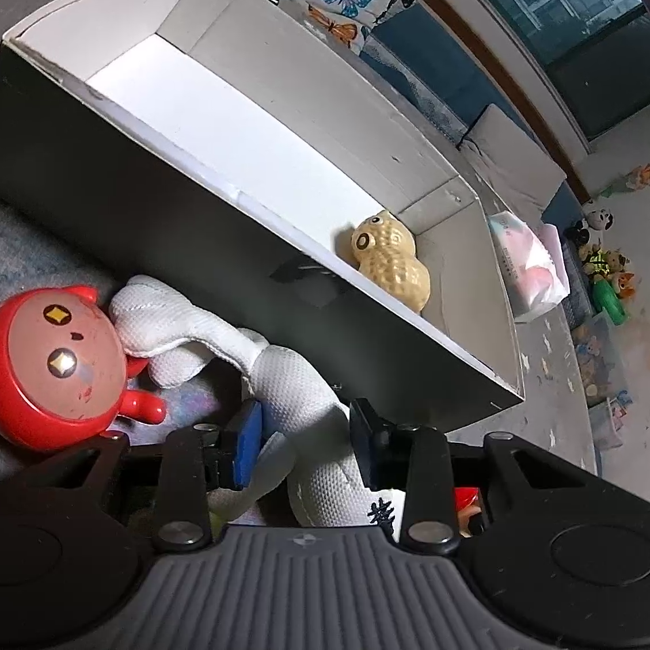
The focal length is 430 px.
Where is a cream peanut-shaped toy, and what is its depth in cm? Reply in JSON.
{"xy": [390, 262], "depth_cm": 24.3}
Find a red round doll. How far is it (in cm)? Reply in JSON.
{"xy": [50, 362], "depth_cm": 9.4}
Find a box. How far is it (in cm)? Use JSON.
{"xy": [131, 178], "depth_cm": 12.3}
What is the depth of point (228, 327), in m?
0.156
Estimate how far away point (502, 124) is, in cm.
174.3
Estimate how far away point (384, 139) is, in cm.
30.0
